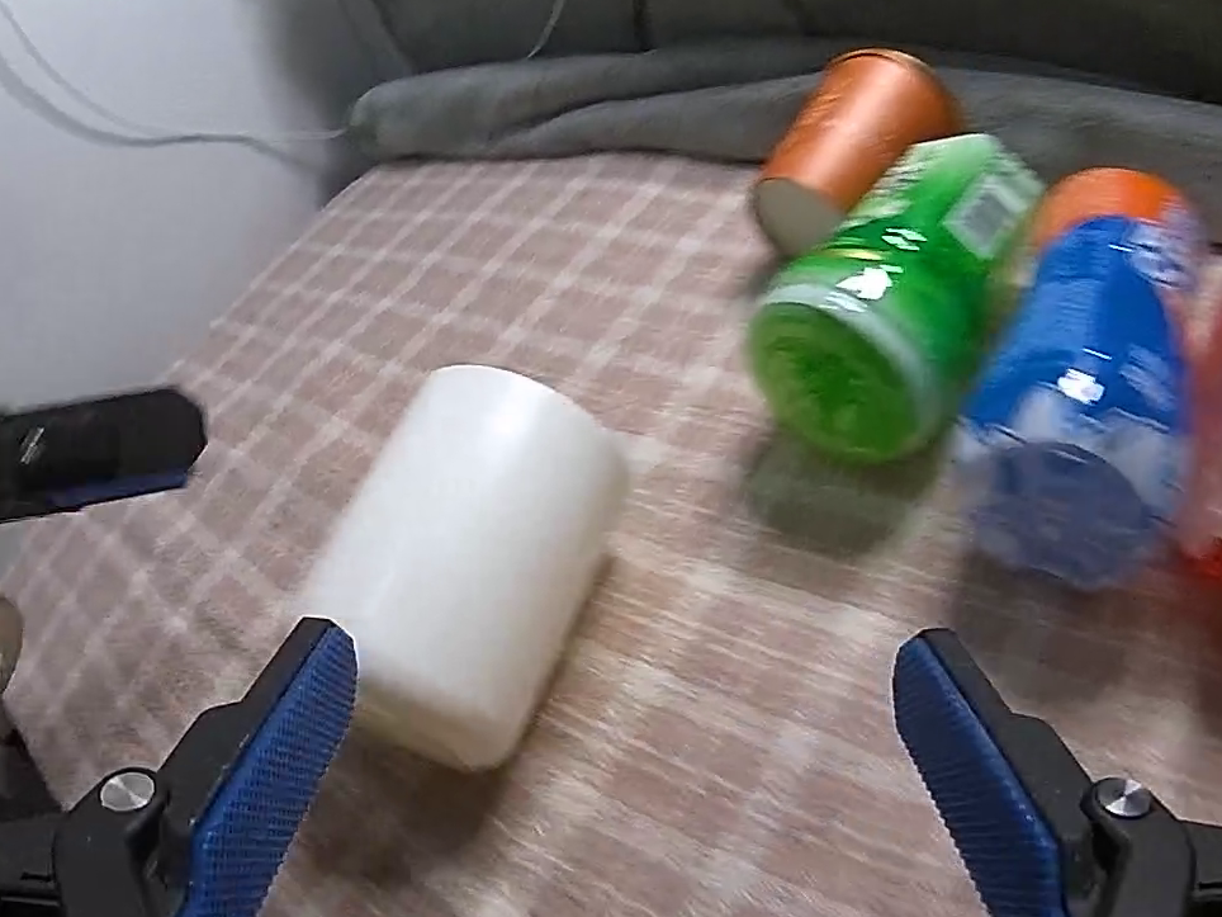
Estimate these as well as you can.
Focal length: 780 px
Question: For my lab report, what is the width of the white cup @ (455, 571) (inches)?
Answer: approximately 2.7 inches

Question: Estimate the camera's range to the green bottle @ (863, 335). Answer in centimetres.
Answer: approximately 20.7 centimetres

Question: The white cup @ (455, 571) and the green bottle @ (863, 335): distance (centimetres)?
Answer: approximately 12.5 centimetres

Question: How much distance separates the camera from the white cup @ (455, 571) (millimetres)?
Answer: approximately 184 millimetres

